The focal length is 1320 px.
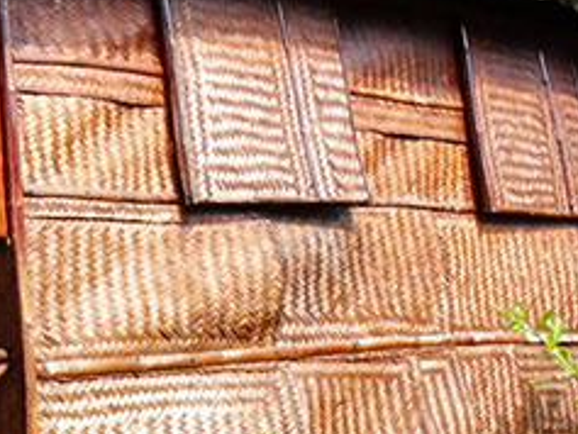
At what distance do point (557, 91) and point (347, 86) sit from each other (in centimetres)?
158

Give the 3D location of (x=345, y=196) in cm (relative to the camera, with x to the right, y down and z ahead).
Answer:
(21, -8, 525)

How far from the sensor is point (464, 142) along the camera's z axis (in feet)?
19.9

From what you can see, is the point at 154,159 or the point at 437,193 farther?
the point at 437,193

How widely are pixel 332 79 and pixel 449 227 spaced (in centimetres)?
93

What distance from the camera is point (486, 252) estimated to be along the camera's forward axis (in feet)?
19.8

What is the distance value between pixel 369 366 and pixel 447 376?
19.9 inches

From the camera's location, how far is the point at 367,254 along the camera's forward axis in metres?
5.41

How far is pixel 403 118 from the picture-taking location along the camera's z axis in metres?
5.81

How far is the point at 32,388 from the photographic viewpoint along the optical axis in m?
4.13

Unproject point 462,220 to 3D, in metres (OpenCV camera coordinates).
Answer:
(0.74, 0.02, 5.95)

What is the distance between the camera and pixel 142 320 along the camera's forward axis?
14.7 ft

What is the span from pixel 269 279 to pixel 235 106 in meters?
0.66

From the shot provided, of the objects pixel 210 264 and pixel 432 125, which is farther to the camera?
pixel 432 125

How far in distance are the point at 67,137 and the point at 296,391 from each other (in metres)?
1.29

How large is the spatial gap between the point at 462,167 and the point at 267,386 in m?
1.71

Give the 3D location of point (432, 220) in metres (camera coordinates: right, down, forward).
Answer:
(0.60, 0.02, 5.80)

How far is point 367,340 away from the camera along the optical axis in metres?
5.27

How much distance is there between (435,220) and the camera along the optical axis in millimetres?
5810

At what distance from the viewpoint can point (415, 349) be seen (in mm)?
5496
